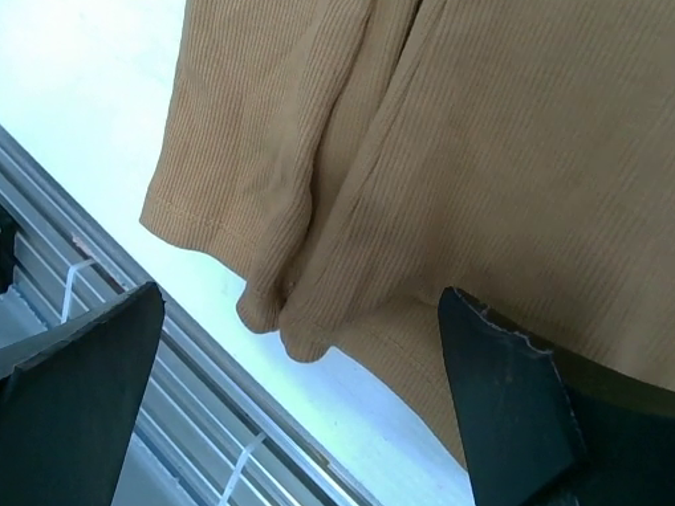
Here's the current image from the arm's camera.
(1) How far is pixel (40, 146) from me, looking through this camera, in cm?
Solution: Approx. 27.8cm.
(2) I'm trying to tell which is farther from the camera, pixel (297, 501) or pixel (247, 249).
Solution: Pixel (297, 501).
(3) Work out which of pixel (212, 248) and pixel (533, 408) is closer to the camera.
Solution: Pixel (533, 408).
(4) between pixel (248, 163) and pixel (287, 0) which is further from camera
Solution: Pixel (248, 163).
